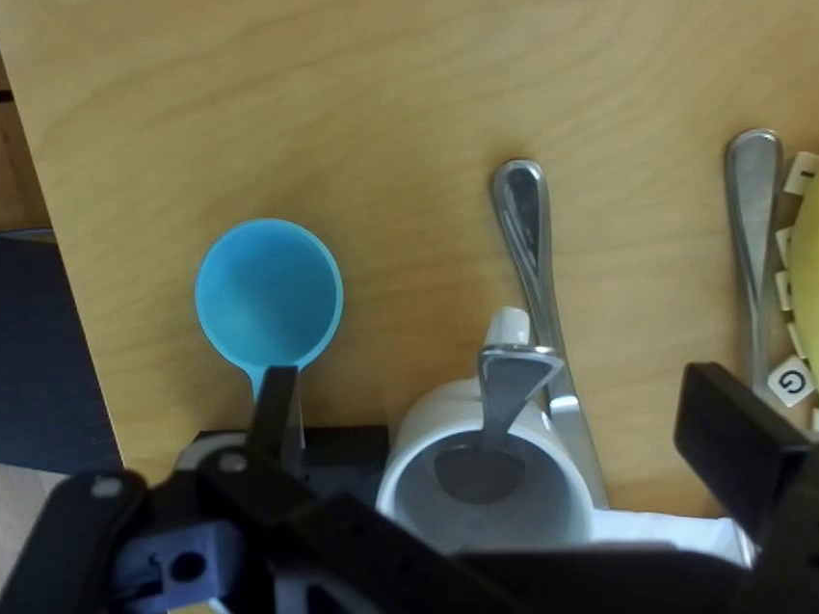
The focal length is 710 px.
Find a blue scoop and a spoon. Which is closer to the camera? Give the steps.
Blue scoop: at (269, 293), depth ~ 36.6 cm
Spoon: at (506, 389), depth ~ 22.1 cm
Compare the depths: 22.1 < 36.6
Answer: spoon
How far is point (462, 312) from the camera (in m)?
0.359
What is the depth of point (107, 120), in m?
0.370
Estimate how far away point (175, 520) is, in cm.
11.0
